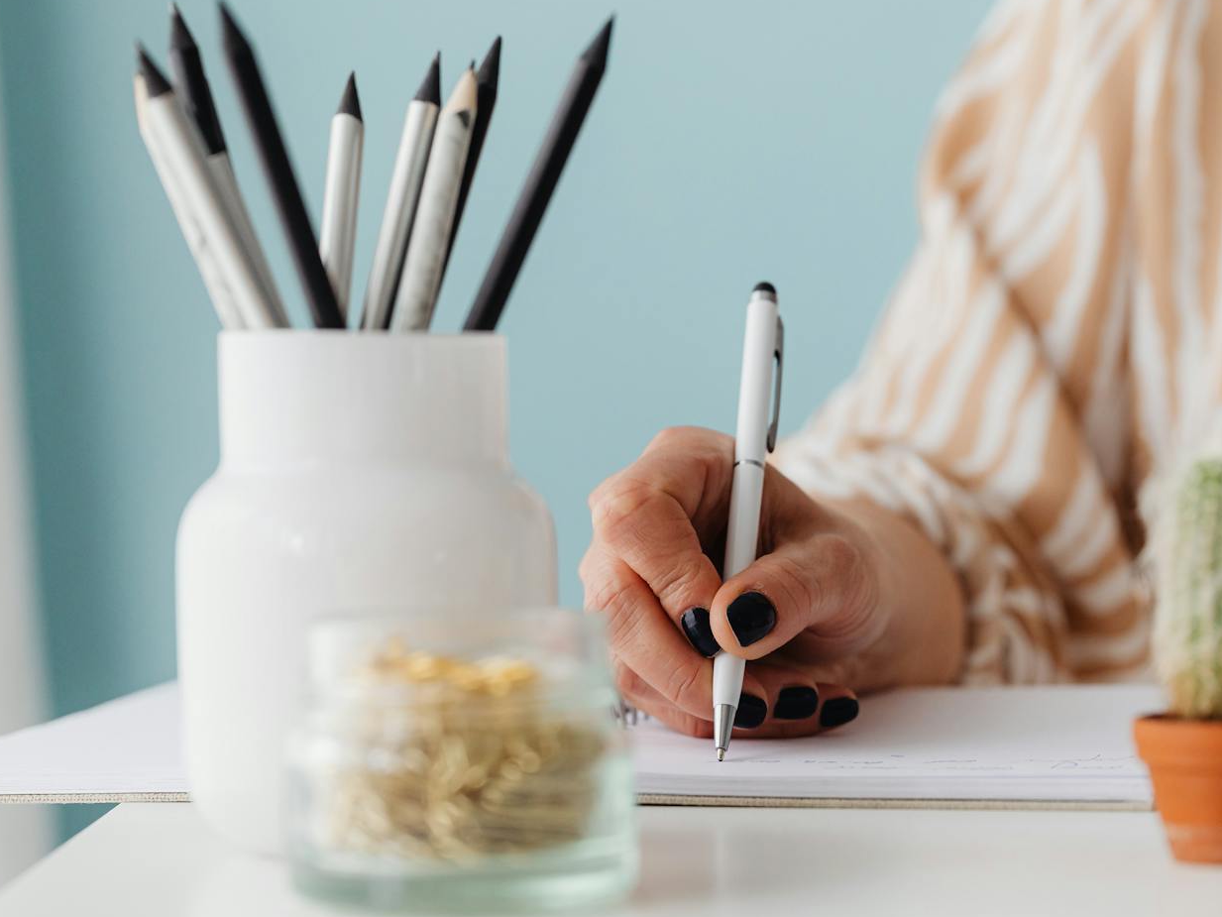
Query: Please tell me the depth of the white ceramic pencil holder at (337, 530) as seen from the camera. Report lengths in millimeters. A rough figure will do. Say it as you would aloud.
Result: Five hundred forty-three millimetres
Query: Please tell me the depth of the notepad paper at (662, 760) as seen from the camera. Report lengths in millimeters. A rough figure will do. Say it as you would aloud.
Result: Six hundred seventy-two millimetres
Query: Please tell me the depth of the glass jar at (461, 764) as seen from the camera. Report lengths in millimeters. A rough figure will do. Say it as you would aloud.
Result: Four hundred eighty-nine millimetres
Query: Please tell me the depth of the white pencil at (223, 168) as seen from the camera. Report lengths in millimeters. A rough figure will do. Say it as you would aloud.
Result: Five hundred forty-eight millimetres
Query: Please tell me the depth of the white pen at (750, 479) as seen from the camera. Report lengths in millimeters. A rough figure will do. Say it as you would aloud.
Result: Six hundred ninety-four millimetres
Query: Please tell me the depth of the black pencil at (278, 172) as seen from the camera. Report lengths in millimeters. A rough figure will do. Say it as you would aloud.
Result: Five hundred forty-two millimetres
